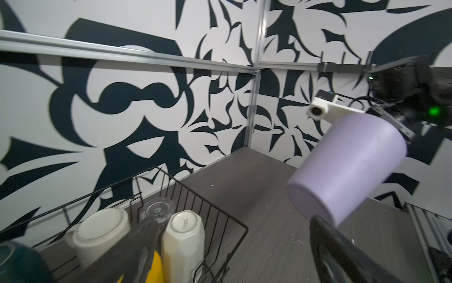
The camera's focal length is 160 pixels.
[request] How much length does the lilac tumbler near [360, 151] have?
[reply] About 137 mm.
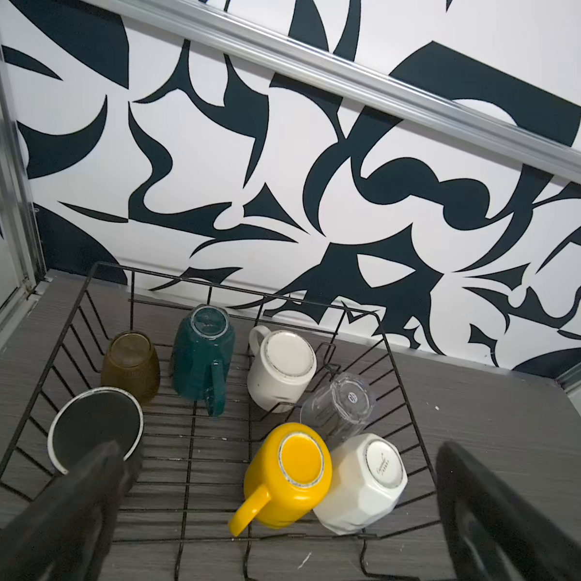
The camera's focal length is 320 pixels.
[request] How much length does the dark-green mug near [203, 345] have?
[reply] About 128 mm.
